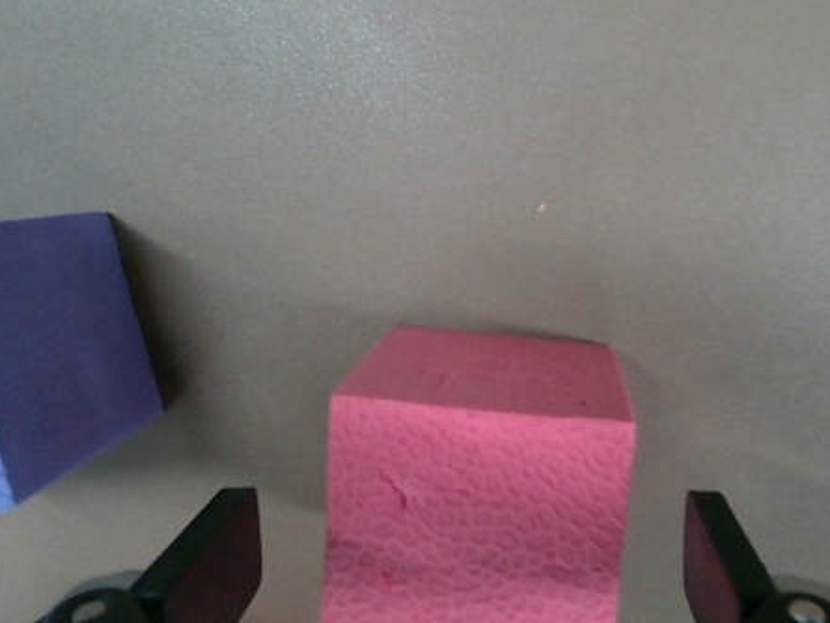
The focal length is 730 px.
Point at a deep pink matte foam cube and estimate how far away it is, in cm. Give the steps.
Pixel: (484, 450)
Edge pixels: (328, 498), (626, 523)
Apparent size = √((626 - 328)² + (523 - 498)²) = 299 px
Physical size ≈ 5.9 cm
Distance from the camera = focal length · physical size / apparent size = 730 · 5.9 / 299 = 14.4 cm
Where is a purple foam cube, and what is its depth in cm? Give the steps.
Pixel: (32, 366)
Edge pixels: (16, 220), (41, 487)
Apparent size = √((41 - 16)² + (487 - 220)²) = 268 px
Physical size ≈ 6.1 cm
Distance from the camera = focal length · physical size / apparent size = 730 · 6.1 / 268 = 16.6 cm
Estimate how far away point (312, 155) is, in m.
0.195
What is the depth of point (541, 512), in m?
0.141
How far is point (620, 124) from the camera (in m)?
0.190
